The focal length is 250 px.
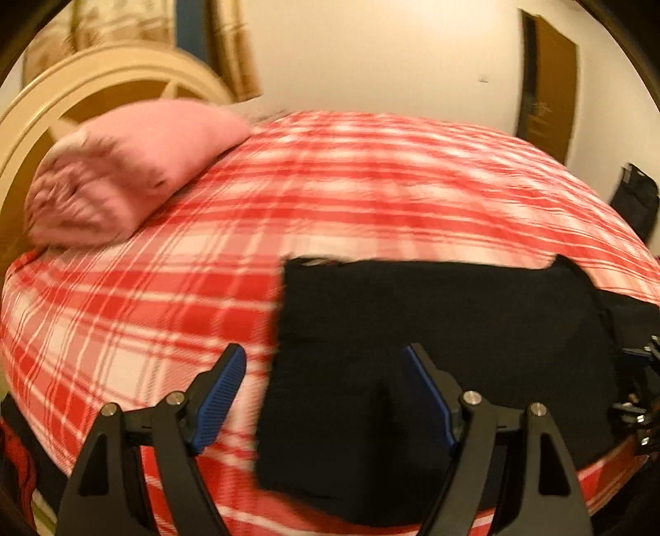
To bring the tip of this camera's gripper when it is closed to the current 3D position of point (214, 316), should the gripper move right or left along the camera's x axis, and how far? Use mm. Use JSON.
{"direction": "left", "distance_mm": 88}

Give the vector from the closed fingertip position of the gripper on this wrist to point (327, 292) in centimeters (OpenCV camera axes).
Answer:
(0.4, -2.8, 3.3)

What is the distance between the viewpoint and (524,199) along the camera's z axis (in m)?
0.368

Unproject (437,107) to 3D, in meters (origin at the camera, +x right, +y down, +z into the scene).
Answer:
(0.988, -1.500, 1.623)

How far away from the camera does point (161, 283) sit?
22.3cm

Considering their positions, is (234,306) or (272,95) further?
(272,95)

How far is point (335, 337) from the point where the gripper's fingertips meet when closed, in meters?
0.018

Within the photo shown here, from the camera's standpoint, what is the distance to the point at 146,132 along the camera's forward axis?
26.1 cm

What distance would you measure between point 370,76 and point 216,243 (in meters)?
2.094

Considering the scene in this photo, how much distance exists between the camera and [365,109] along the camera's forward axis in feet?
5.618

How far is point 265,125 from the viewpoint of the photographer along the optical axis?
80.1cm

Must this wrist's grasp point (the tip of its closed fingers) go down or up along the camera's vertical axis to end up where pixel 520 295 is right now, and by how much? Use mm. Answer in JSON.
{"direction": "up", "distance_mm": 24}

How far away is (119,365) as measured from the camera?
0.160 metres

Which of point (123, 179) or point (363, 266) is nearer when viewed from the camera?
point (363, 266)

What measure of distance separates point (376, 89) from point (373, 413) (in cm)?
223.6

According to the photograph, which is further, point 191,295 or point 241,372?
point 191,295

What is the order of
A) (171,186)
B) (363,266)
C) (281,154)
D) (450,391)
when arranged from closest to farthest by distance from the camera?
1. (450,391)
2. (363,266)
3. (171,186)
4. (281,154)

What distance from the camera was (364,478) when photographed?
0.306ft

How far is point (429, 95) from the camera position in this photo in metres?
1.562

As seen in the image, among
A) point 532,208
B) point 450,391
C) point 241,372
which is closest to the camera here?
point 450,391

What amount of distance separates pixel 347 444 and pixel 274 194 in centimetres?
32.8

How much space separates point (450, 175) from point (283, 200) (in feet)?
1.084

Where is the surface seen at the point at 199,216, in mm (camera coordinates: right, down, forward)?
(-171, -92, 316)

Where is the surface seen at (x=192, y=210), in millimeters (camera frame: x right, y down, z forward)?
(-193, -107, 332)

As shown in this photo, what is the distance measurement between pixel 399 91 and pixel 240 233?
6.976ft

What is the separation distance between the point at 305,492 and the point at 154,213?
0.429 m

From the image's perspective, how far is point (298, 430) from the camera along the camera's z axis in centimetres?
11.4
